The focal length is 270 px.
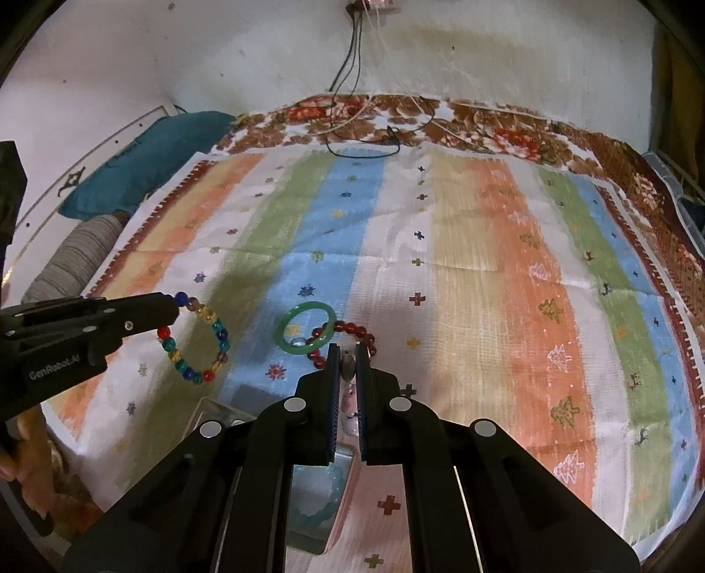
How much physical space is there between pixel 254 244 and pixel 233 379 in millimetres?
232

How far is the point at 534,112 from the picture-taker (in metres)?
0.64

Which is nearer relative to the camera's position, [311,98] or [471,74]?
[471,74]

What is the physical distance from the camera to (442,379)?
25.5 cm

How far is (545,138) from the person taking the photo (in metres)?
0.58

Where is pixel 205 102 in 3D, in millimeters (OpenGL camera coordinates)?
(-639, 809, -848)

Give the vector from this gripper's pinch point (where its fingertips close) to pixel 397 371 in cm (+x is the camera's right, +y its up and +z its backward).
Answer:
(4.6, -4.9, -13.8)

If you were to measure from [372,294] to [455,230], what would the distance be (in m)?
0.18

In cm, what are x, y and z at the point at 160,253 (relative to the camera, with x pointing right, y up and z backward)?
(-38.6, 7.1, -44.5)

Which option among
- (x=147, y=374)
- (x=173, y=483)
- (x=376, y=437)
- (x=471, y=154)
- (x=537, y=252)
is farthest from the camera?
(x=471, y=154)

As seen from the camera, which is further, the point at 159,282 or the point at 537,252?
the point at 159,282

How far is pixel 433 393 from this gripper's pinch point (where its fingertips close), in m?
0.16

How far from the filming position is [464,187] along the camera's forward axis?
1.566 feet

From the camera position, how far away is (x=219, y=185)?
23.27 inches

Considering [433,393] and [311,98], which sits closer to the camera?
[433,393]

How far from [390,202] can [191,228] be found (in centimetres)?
40.1

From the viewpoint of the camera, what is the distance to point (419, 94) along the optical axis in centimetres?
71.5

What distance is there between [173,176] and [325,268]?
675mm

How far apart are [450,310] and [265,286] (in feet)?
0.80

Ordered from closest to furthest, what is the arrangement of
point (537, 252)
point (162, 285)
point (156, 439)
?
1. point (156, 439)
2. point (537, 252)
3. point (162, 285)

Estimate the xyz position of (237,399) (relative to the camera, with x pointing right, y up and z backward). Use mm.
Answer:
(-124, -120, -259)

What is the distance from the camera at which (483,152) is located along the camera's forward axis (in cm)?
58.6

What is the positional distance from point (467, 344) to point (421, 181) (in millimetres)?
348

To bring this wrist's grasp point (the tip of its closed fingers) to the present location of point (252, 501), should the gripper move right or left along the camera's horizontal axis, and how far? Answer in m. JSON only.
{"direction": "left", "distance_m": 0.023}

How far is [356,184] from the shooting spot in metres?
0.51

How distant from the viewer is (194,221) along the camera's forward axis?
1.632 ft

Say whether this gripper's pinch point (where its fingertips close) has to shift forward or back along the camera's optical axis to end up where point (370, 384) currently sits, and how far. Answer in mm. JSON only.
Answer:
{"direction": "back", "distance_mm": 39}
